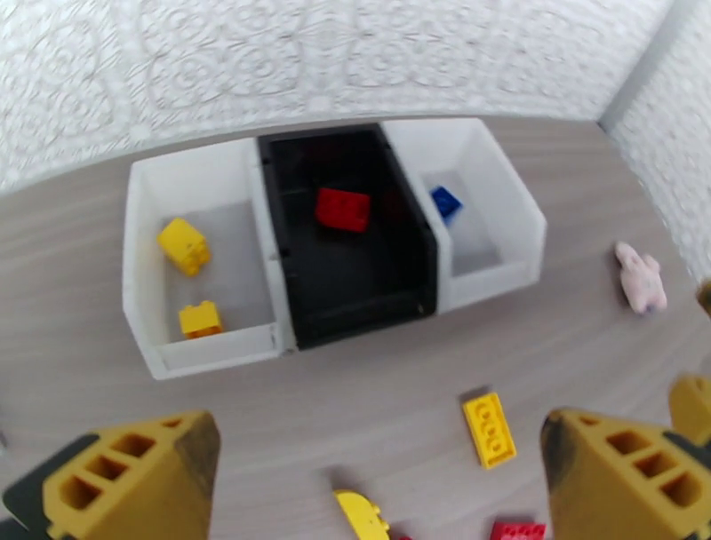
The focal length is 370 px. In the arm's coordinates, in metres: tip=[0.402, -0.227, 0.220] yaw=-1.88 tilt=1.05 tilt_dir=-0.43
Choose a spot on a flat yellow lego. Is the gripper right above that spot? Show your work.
Flat yellow lego: at (489, 430)
Where the gripper would land: (321, 455)
Offset right in the image ~ 0.143 m
Offset up in the image ~ 0.017 m
Image right, in the arm's axes = (cos(yaw), sin(yaw)) = (cos(-1.88), sin(-1.88)) = (-0.304, -0.953)
Image up, in the arm's axes = (-sin(yaw), cos(yaw)) = (0.953, -0.304)
Move = offset right * image right + offset up * image up = 0.143 * (-0.304, -0.953) + 0.017 * (0.953, -0.304) = (-0.027, -0.141) m
Target = tip + move = (0.402, -0.227) + (-0.027, -0.141) = (0.375, -0.368) m
Length of the move = sqrt((-0.027)**2 + (-0.141)**2) = 0.144 m
Lined up (within 0.02 m)? 0.144 >= 0.02, so no
